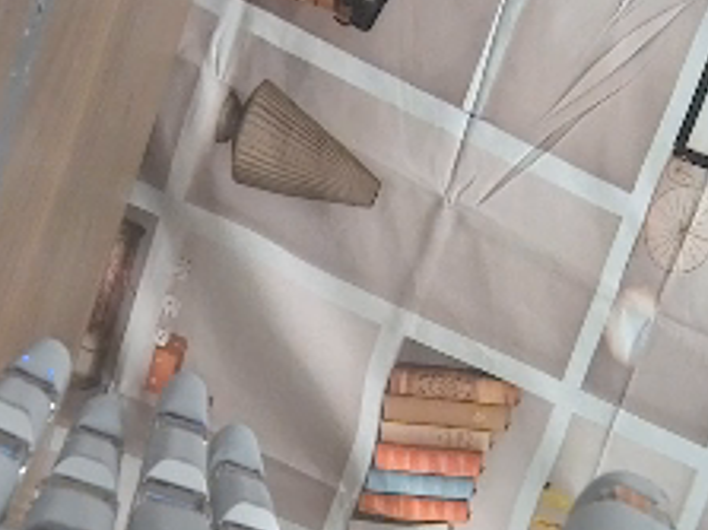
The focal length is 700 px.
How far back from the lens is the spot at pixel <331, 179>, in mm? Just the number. 581
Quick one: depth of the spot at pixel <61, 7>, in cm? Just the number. 30.0
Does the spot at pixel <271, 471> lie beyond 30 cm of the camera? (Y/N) Y
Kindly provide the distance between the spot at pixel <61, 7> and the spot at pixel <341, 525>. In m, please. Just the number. 0.403
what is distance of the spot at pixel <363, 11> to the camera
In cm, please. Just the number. 59.4
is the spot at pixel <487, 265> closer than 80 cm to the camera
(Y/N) Y
